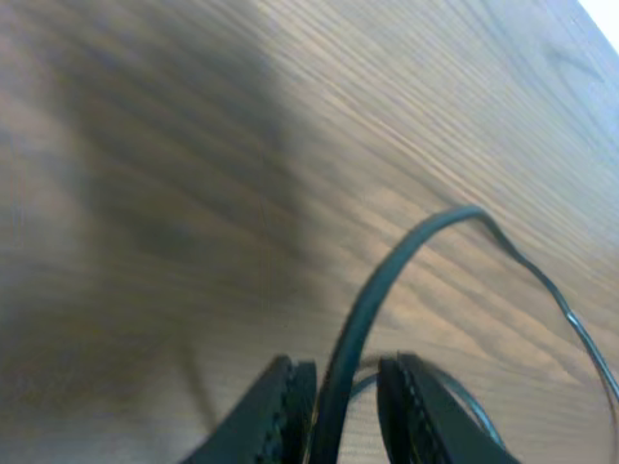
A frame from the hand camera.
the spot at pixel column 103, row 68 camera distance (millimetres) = 137
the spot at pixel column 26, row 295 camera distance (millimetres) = 118
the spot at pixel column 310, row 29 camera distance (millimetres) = 187
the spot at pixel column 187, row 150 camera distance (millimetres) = 148
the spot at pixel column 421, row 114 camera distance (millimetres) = 220
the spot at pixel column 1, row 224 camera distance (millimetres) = 117
